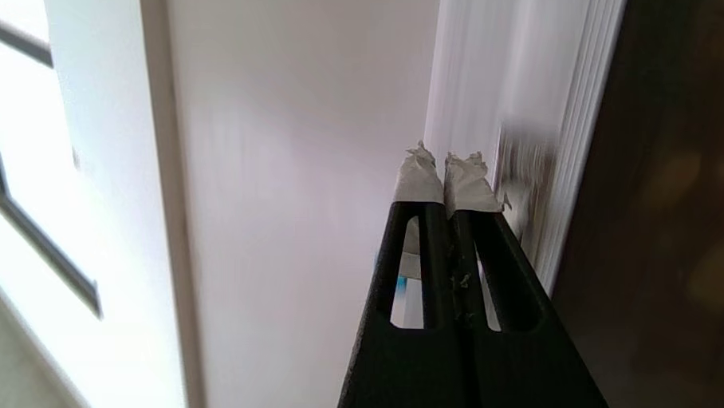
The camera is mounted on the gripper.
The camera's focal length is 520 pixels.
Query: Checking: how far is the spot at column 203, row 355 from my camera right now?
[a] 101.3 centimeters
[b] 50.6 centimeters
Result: [a]
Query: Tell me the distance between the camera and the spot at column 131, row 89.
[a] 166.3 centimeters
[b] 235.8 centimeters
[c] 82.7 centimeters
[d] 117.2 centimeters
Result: [c]
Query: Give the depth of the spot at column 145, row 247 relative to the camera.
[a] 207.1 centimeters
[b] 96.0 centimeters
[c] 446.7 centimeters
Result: [b]
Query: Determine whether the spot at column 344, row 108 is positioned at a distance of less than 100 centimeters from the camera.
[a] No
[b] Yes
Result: [b]
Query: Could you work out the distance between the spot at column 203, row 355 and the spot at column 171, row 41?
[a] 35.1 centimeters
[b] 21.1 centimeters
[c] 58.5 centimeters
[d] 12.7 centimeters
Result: [c]
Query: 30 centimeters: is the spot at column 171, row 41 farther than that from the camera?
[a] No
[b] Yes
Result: [b]
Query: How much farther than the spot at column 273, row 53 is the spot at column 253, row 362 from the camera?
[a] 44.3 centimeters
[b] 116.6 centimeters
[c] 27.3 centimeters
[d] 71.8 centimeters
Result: [c]
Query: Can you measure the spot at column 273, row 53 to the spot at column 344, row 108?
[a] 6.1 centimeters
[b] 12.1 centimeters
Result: [b]
